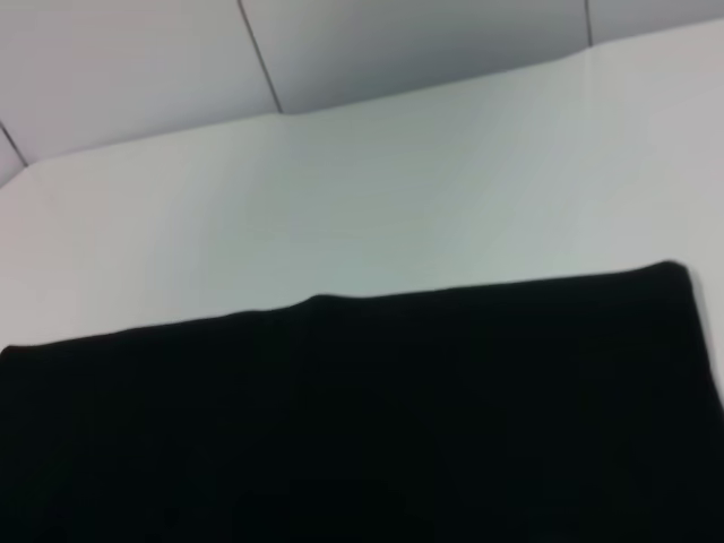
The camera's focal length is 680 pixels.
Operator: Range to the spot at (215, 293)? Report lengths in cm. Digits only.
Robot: 57.1
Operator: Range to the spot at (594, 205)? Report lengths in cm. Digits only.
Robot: 51.9
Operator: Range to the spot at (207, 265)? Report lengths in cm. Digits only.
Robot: 61.7
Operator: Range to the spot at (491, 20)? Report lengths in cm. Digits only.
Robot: 77.7
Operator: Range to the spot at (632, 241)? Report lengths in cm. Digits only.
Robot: 46.9
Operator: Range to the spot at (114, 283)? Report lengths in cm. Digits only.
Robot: 63.9
